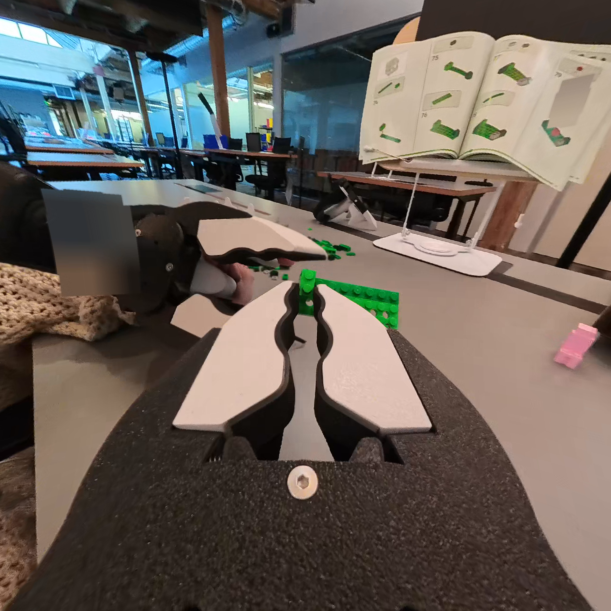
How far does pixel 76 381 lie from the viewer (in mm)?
205

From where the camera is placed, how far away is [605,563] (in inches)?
5.04

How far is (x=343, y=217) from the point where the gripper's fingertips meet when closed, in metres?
0.688

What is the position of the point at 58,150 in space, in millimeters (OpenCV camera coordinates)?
(-2564, -1607, 2660)

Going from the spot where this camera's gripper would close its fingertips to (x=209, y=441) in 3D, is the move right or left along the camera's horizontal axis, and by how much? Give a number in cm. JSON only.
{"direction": "left", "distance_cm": 2.2}

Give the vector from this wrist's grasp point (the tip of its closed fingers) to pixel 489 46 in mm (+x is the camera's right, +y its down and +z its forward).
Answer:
(287, -393, 255)

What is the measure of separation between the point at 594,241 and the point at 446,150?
3.604 metres

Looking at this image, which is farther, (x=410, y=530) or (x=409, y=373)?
(x=409, y=373)

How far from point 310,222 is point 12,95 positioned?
7370 millimetres

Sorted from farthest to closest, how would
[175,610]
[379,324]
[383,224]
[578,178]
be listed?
[383,224] → [578,178] → [379,324] → [175,610]

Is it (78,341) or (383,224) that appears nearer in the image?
(78,341)

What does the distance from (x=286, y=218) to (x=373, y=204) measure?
1.698 meters

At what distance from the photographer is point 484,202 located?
307.7 cm

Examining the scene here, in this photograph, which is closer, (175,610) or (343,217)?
(175,610)

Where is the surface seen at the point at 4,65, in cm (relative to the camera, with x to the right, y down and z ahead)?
(-522.4, -416.4, 444.6)

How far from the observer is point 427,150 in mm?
432

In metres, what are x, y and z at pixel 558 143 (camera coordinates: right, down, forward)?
(0.381, -0.244, 0.386)

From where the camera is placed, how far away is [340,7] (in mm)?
3708

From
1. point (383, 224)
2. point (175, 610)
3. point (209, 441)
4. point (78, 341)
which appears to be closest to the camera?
point (175, 610)

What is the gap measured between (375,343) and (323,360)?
2.0 cm

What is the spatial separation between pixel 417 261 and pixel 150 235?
44.7 centimetres

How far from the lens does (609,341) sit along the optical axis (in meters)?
0.295

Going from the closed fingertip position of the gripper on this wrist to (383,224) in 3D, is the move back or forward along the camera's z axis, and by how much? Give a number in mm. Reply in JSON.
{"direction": "forward", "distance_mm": 593}

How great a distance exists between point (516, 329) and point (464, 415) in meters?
0.319

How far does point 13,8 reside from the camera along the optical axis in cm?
415.0

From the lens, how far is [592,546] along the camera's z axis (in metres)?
0.133

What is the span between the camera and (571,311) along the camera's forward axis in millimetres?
353
